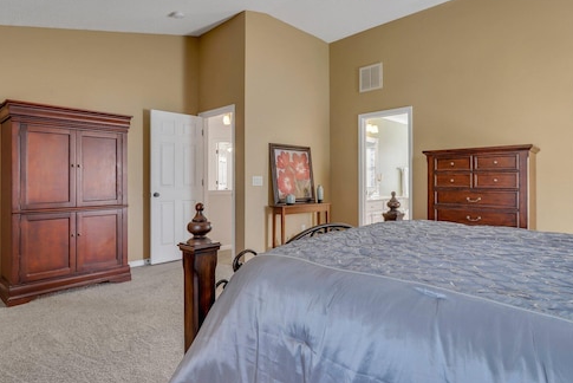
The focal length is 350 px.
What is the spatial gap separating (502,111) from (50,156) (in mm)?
4735

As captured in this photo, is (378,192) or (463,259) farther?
(378,192)

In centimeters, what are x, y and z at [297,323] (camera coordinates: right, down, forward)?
(3, 38, 104)

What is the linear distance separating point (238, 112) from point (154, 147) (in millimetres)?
1209

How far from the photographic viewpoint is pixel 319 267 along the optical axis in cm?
113

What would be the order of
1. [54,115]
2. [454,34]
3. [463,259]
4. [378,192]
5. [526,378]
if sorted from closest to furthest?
[526,378] < [463,259] < [54,115] < [454,34] < [378,192]

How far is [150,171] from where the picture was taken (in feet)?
15.1

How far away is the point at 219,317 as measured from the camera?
1222 millimetres

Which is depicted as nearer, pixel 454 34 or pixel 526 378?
pixel 526 378

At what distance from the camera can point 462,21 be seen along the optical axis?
4.02 m

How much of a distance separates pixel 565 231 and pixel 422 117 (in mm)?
1951

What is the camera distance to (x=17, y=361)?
2302 mm

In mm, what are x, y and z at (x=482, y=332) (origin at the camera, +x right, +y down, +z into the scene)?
(417, 298, 745)

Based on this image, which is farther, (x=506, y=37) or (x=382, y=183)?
(x=382, y=183)

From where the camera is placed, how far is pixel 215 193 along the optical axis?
19.2 ft

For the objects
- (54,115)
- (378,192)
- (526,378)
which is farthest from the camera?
(378,192)

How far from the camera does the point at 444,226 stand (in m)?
2.02

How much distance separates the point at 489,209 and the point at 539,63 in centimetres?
166

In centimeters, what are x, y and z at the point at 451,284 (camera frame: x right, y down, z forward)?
(44, 24, 93)

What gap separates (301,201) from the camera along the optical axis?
193 inches

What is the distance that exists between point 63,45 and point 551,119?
5382mm

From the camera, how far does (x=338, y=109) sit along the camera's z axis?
533cm

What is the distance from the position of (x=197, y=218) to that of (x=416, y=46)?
4.06 m
